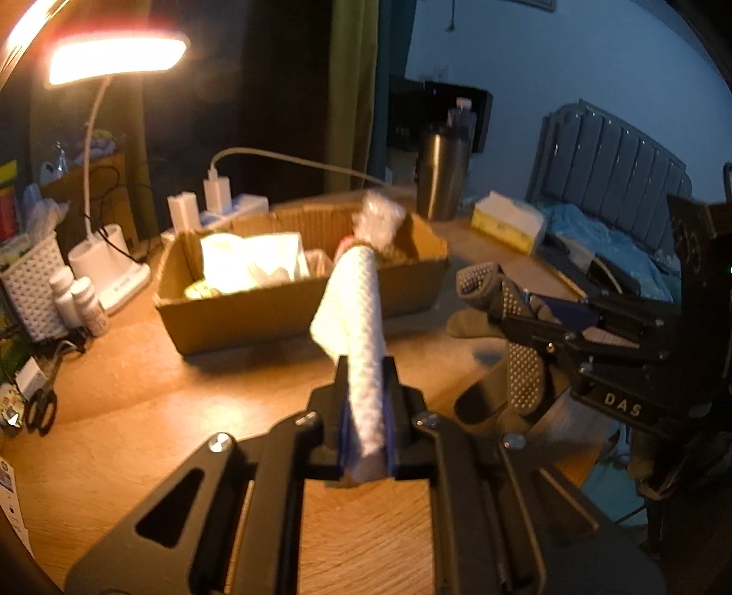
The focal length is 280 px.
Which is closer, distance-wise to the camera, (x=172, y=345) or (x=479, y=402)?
(x=479, y=402)

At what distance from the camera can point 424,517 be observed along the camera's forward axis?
12.9 centimetres

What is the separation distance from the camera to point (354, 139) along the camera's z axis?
0.916 m

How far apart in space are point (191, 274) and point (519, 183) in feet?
7.095

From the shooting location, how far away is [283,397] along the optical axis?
194 mm

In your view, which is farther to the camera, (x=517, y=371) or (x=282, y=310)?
(x=282, y=310)

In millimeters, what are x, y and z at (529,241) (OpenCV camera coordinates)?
(262, -85, 382)

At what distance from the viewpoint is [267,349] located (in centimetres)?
22.9

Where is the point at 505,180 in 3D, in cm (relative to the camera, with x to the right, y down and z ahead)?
(105.8, -86.0, 177.1)

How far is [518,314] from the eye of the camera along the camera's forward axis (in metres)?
0.155

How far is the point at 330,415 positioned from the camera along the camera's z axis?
8.2 cm

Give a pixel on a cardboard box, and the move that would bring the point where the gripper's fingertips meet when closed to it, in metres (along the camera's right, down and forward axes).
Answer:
[293, 311], offset (-0.056, -0.022, 0.086)

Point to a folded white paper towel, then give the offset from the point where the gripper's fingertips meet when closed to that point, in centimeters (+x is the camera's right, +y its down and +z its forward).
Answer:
(361, 320), offset (-0.1, -2.4, -0.9)

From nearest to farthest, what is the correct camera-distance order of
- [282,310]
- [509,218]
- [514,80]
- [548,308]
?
[548,308] → [282,310] → [509,218] → [514,80]

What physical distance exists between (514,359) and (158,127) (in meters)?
0.795

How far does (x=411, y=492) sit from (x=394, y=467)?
113 mm

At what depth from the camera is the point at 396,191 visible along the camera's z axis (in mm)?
587

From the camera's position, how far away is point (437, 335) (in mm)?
258

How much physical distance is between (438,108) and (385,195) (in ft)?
4.678
